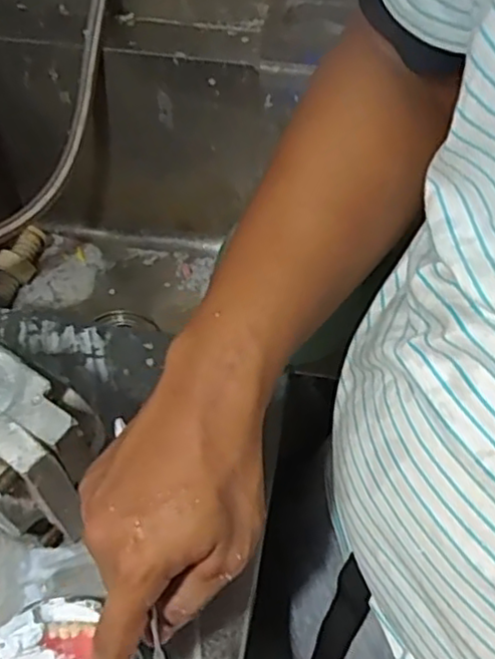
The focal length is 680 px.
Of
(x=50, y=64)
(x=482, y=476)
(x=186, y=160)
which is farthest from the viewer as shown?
(x=186, y=160)

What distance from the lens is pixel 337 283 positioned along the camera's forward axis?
0.391 m

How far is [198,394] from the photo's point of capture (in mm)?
333

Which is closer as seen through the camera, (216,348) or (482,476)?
(482,476)

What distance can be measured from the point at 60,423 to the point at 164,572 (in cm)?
10.5

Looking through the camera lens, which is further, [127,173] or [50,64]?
[127,173]

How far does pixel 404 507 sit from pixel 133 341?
29.6cm

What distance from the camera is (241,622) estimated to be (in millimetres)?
405

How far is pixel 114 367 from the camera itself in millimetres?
521

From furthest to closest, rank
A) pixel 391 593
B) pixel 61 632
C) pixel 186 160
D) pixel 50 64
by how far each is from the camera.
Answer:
1. pixel 186 160
2. pixel 50 64
3. pixel 61 632
4. pixel 391 593

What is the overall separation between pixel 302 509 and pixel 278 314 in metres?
0.201

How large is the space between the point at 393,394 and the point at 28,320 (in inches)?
13.18

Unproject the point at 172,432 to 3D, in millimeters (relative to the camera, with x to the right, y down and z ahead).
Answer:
(-37, 51, 328)

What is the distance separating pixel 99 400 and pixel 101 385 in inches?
0.54

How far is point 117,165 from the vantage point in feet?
3.100

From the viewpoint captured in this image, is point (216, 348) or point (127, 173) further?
point (127, 173)

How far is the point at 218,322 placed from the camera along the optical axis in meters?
0.345

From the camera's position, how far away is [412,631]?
30.8 cm

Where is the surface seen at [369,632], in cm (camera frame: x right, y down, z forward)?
(7.3, 18.2, 39.8)

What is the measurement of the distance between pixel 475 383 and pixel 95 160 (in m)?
0.787

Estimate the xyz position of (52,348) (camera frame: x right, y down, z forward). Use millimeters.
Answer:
(-154, 16, 531)

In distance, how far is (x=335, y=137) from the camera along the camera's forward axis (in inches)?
15.66

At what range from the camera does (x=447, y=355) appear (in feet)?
0.903
